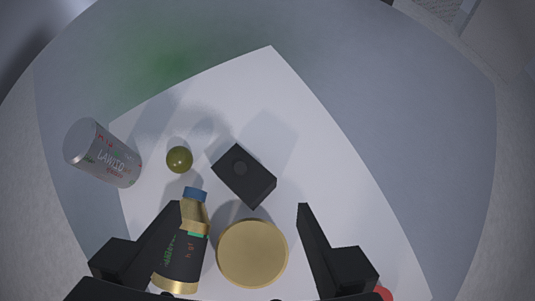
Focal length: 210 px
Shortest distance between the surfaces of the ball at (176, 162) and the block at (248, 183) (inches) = 1.5
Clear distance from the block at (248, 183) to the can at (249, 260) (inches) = 0.5
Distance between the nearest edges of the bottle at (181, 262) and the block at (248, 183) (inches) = 1.0
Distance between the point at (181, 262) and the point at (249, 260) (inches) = 2.9
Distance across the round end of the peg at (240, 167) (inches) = 0.6
